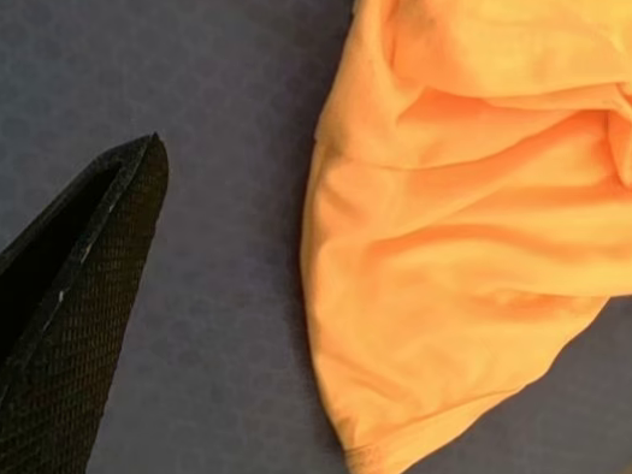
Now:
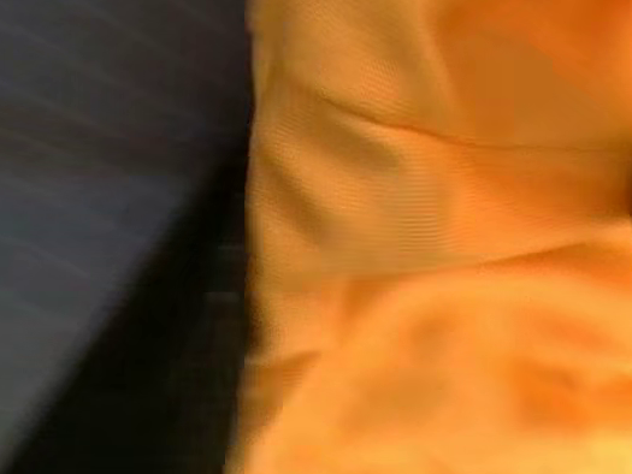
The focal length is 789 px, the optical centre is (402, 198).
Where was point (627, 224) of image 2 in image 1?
[521, 212]
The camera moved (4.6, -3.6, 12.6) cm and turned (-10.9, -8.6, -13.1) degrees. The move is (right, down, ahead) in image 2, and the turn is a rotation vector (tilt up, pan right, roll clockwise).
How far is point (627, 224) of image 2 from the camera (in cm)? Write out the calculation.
Same point in image 1: (521, 212)
Lens distortion: small
Without the rotation = (521, 212) rotated by (10.9, 8.6, 13.1) degrees = (658, 102)
Shift in y = 102 - 224 = -122 px
Pixels from centre = 102 - 198 = -96 px
Depth = (focal length * move down - pixels from centre * move ahead) / shift = (789 * (-3.6) - (-96) * 12.6) / (-122) = (-2840.4 - (-1209.6)) / (-122) = -1630.8 / (-122) = 13.4 cm
